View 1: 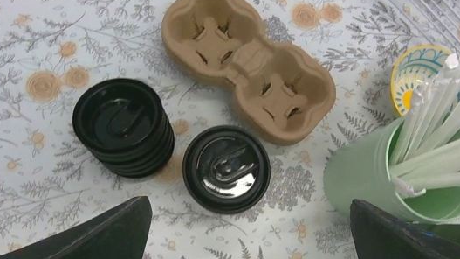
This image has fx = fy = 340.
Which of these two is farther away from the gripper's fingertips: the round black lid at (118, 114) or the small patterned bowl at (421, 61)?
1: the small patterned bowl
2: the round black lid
1: the small patterned bowl
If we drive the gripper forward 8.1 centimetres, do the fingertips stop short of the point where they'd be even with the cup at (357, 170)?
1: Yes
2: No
1: Yes
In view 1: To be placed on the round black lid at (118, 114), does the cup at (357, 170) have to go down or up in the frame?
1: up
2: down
1: up
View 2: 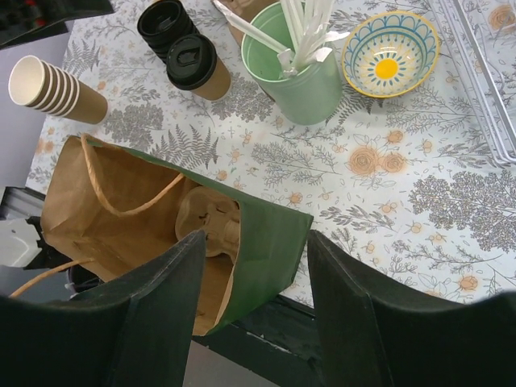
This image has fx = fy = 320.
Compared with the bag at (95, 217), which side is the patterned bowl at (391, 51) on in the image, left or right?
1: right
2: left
1: right
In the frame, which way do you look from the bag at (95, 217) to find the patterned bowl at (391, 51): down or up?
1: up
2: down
1: up
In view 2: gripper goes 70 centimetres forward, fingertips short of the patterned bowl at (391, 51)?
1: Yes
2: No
2: No
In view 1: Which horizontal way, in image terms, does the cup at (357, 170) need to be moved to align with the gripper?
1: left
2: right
1: left
